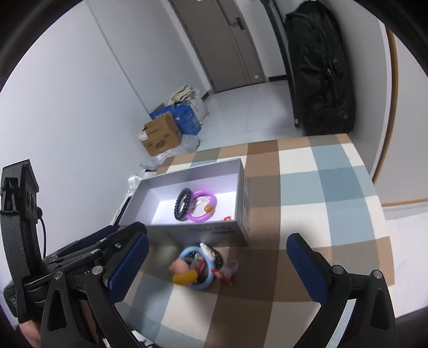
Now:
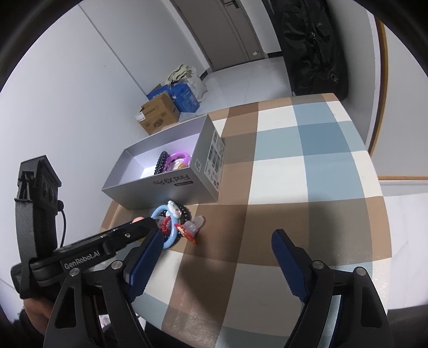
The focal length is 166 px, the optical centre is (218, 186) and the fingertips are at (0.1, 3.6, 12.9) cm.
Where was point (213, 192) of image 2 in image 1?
[247, 238]
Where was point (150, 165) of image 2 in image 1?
[168, 199]
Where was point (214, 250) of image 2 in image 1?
[250, 291]
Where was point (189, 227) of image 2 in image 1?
[226, 272]
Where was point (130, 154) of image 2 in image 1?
[148, 186]
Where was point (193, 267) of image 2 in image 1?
[230, 307]
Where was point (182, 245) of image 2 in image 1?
[217, 287]
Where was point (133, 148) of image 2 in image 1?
[152, 180]
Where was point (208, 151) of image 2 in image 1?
[243, 198]
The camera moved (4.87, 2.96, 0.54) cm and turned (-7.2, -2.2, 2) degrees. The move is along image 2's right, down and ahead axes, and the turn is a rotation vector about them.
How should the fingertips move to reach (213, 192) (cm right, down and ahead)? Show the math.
Match in image 1: (247, 238)
Lens distortion: small
Without the rotation = (247, 238) rotated by (7.2, 2.2, -2) degrees = (254, 215)
Parallax in x = 254 - 213 = 41 px
Pixels from centre = 254 - 218 = 36 px
Depth = (focal length · move right - pixels from centre · move ahead) / parallax = (166 · 4.87 - 36 · 0.54) / 41 = (808.42 - 19.44) / 41 = 788.98 / 41 = 19.2 cm
Right of the camera = (x - centre x) · depth / focal length = (213 - 218) · 19.2 / 166 = -0.6 cm
Down from the camera = (y - centre y) · depth / focal length = (192 - 186) · 19.2 / 166 = 0.7 cm
From the fingertips = (right, down, depth) - fingertips = (-0.6, 0.7, 19.2) - (0.1, 3.6, 12.9) = (-0.7, -2.9, 6.3) cm
Between the fingers? no
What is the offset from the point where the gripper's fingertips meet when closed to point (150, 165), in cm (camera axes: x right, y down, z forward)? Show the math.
Match in image 1: (168, 199)
Lens distortion: too large to triangulate
Estimated depth ≈ 30.1 cm
Right of the camera ≈ -13.3 cm
Down from the camera ≈ -4.0 cm
From the fingertips = (right, down, depth) - fingertips = (-13.3, -4.0, 30.1) - (0.1, 3.6, 12.9) = (-13.4, -7.6, 17.2) cm
Between the fingers? no
